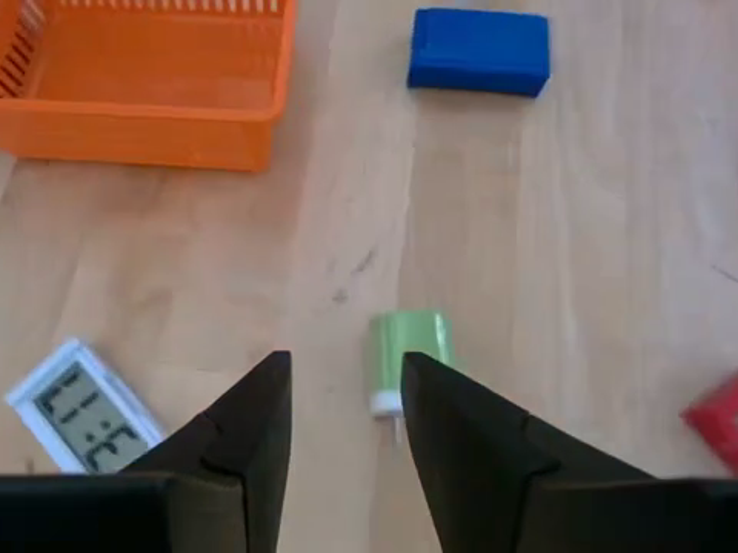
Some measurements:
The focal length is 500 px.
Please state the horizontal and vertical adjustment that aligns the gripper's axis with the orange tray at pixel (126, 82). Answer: 0.097 m left, 0.065 m up.
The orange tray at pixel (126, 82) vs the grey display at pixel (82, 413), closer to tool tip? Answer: The grey display.
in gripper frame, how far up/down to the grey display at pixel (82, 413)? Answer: 0.056 m down.
